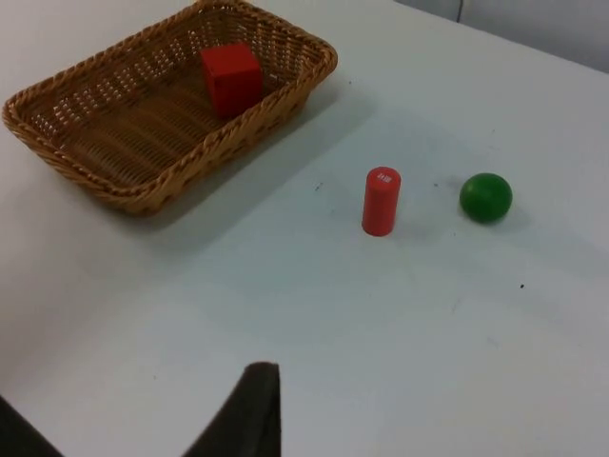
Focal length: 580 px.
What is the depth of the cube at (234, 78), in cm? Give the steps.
Real span ≈ 5.7 cm
Opposite edges: (206, 86), (261, 72)
Span in the image = √((261 − 206)² + (86 − 72)²) = 57 px
Depth = focal length × real span ÷ span in the image = 580 × 5.7 ÷ 57 = 58.0 cm
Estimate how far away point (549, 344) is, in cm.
44.3
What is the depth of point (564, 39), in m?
0.72
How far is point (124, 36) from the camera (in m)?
0.73
